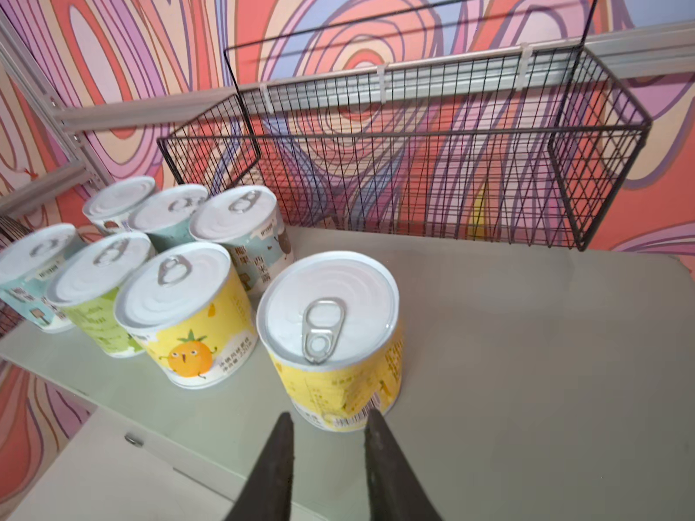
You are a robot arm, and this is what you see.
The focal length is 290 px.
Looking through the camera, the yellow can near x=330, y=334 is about 5.3 inches away.
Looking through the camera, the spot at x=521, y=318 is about 8.0 inches away.
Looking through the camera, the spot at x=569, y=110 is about 13.3 inches away.
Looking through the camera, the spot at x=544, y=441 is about 6.0 inches away.
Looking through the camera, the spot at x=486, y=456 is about 5.9 inches away.
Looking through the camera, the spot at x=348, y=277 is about 6.3 inches away.
